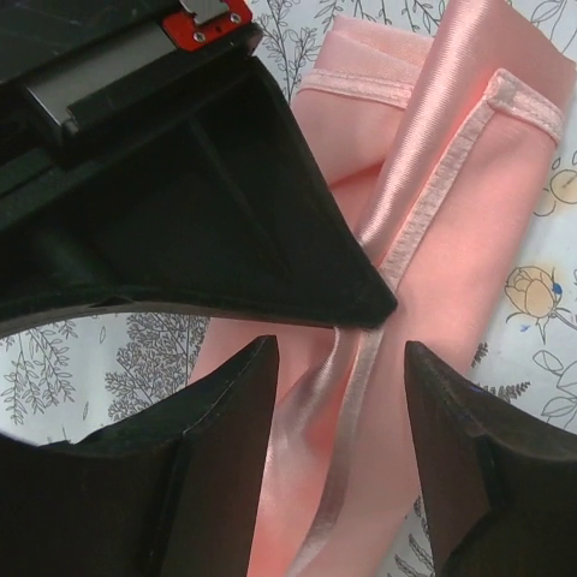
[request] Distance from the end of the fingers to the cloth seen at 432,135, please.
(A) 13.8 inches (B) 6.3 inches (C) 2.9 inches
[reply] (C)
